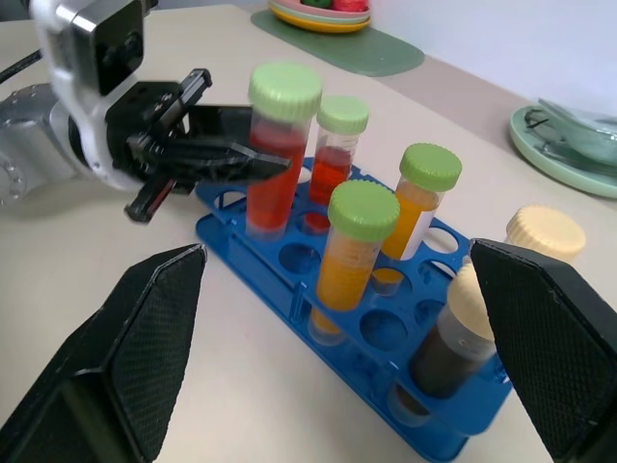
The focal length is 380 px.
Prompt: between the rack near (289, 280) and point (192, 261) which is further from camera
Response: The rack near (289, 280) is the farther one.

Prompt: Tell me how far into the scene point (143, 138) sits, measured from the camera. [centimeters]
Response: About 20.2 centimeters.

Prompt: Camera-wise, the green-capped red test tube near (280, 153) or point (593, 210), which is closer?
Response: It's the green-capped red test tube near (280, 153).

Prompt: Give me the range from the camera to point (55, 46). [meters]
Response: 0.174 meters.

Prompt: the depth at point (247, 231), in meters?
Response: Roughly 0.259 meters from the viewpoint.

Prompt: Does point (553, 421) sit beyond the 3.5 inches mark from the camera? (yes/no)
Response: No.

